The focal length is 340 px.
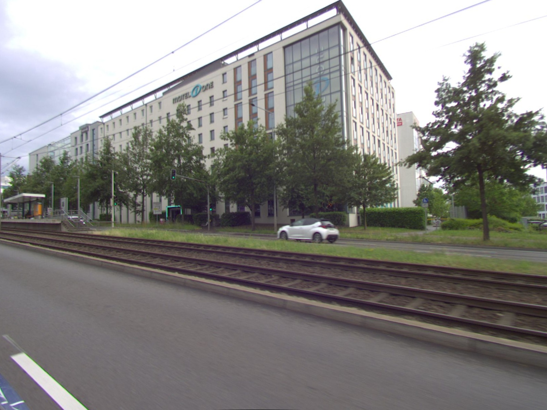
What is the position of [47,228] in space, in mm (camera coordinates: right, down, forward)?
(-23459, 2377, 34447)

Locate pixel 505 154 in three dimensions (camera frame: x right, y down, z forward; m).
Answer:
(12.61, -2.68, 19.08)

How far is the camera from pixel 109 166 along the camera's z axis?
47.9 meters

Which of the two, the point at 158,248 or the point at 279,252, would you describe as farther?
the point at 158,248

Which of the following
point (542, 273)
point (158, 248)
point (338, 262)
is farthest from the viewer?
point (158, 248)

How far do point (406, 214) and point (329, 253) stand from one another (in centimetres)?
2800

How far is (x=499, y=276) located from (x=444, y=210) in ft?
239

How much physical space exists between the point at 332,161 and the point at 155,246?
55.3ft

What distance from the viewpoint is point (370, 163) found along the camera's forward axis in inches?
1337

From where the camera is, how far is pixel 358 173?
33.5 metres

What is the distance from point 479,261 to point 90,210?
83353 mm

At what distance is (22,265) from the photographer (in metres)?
9.23

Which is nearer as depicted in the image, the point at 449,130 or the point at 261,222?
the point at 449,130

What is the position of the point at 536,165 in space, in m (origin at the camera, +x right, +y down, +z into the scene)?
(13.78, -1.99, 18.45)

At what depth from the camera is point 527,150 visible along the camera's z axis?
1919 cm

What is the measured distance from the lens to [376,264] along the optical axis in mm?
10486

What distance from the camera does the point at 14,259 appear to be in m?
10.5

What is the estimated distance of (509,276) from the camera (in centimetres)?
846

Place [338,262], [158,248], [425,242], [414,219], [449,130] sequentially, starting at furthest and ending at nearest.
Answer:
[414,219] → [425,242] → [449,130] → [158,248] → [338,262]

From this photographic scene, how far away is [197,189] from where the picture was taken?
42903 mm

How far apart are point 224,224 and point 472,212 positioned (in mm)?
31609

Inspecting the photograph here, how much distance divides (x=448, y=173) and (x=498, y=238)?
28.2ft

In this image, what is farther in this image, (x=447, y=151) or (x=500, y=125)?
(x=447, y=151)
